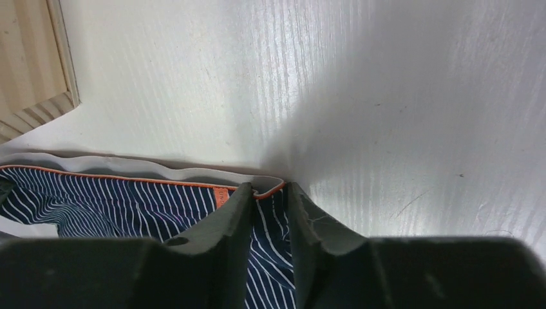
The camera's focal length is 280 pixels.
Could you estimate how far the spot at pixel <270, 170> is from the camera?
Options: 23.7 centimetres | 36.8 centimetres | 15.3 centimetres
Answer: 15.3 centimetres
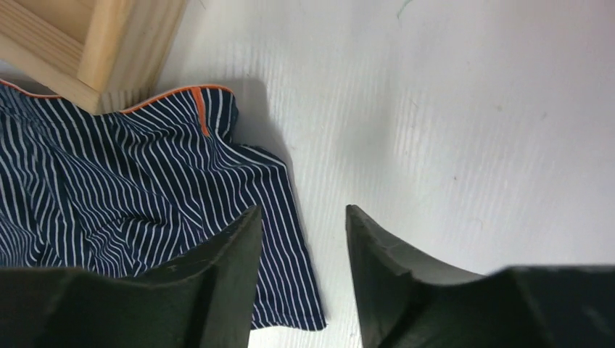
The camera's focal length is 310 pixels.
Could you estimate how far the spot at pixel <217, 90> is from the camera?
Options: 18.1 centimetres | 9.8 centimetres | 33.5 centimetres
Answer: 18.1 centimetres
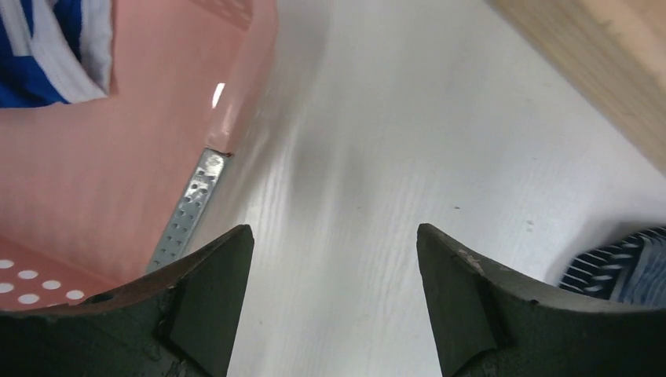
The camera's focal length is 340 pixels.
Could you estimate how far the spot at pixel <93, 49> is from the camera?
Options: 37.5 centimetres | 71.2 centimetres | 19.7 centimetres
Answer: 19.7 centimetres
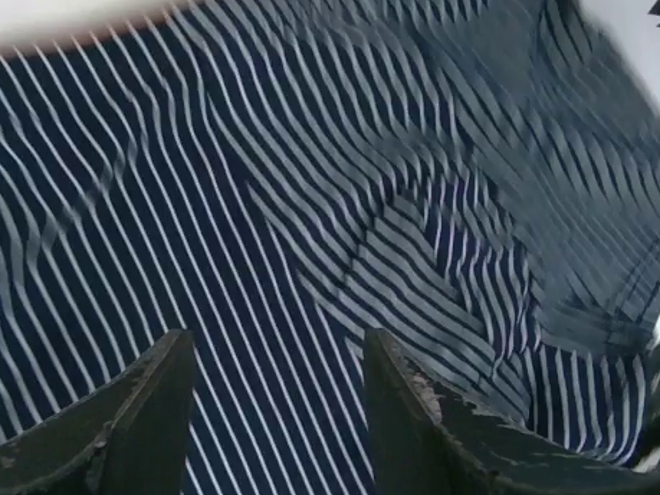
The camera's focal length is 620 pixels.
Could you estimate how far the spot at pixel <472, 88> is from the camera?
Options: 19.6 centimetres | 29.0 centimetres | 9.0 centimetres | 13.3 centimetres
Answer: 29.0 centimetres
